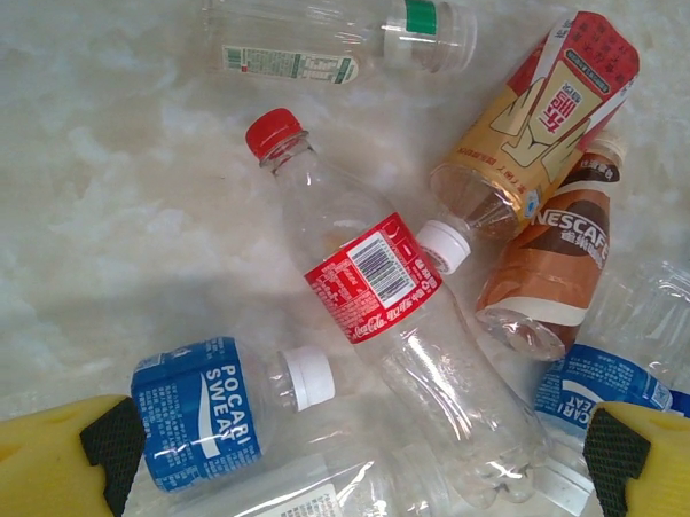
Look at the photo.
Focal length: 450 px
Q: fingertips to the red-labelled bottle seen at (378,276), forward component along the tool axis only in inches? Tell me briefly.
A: Around 4.9 inches to go.
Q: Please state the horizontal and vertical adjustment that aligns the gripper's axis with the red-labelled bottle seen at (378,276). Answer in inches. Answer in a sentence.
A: The gripper should go 0.3 inches right and 1.3 inches down.
